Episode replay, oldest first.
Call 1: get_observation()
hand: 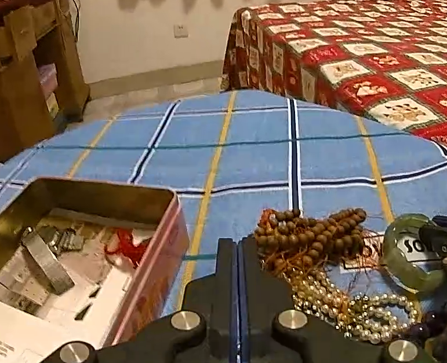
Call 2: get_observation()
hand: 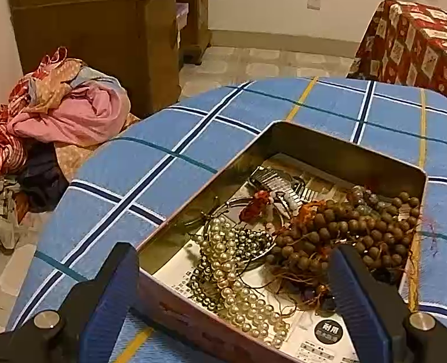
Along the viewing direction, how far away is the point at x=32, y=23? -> Somewhere near 1109 millimetres.
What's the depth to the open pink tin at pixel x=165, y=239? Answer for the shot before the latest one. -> That's 237 millimetres.
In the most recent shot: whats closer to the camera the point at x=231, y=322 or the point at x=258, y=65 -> The point at x=231, y=322 is closer to the camera.
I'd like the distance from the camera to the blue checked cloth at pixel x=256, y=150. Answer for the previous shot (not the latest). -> Somewhere near 372 millimetres.
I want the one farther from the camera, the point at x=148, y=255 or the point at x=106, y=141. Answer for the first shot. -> The point at x=106, y=141, it's more distant.
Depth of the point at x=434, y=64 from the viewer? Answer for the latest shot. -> It's roughly 773 millimetres from the lens.
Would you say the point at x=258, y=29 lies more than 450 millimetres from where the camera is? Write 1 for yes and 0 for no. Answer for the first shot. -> 1
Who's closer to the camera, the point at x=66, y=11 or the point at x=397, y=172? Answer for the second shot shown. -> The point at x=397, y=172, it seems.
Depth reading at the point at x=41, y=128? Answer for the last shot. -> Somewhere near 1011 millimetres.
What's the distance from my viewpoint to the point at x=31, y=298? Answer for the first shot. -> 238 millimetres.
